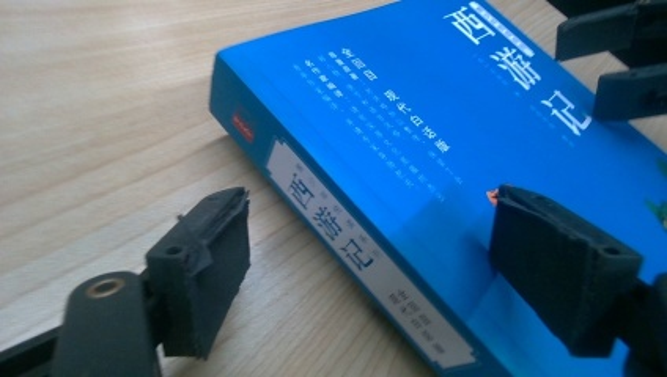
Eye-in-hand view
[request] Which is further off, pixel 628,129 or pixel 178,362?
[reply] pixel 628,129
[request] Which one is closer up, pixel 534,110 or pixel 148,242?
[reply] pixel 148,242
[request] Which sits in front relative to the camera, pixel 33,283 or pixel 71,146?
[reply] pixel 33,283
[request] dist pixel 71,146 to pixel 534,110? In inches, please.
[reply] approximately 7.6 inches
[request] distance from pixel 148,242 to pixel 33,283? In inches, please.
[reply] approximately 1.2 inches
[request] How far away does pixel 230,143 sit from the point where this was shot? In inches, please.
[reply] approximately 5.7 inches
